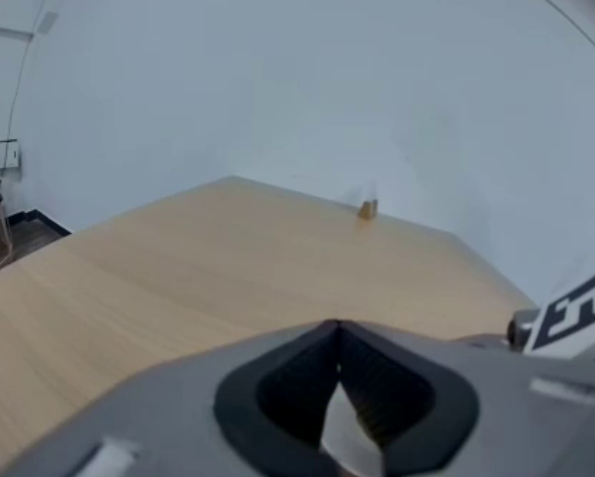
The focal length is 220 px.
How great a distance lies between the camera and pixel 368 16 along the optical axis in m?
0.506

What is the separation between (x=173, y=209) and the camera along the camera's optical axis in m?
0.439

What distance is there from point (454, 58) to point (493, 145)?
383 mm

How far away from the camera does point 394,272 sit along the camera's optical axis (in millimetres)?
414

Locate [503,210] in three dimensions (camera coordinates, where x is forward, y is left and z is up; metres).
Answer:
(0.707, -0.910, 0.106)

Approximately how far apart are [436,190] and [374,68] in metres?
0.518

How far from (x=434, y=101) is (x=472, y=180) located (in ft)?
1.162

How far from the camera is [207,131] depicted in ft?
2.501

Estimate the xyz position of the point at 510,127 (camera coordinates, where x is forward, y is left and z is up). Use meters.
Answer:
(0.561, -0.860, 0.442)

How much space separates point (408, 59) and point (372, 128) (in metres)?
0.294

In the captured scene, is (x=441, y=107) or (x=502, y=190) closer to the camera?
(x=441, y=107)

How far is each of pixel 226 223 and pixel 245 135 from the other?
18.34 inches

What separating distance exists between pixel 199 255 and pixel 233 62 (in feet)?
2.421

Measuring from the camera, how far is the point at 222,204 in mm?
527

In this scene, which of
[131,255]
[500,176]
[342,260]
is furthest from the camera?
[500,176]

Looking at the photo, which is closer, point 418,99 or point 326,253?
point 326,253

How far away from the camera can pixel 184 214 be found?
432 millimetres

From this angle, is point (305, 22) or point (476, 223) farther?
point (476, 223)

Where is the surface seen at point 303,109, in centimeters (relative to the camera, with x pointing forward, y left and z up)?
(68.6, -1.4, 45.2)

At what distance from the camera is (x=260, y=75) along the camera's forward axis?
0.653 metres

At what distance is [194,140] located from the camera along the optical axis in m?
0.782

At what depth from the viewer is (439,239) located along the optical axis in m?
0.673

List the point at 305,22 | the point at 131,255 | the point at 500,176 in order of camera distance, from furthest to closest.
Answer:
1. the point at 500,176
2. the point at 305,22
3. the point at 131,255
